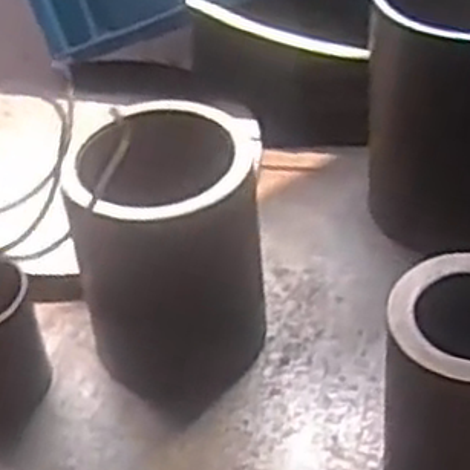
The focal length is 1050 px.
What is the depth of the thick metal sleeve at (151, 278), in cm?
65.1
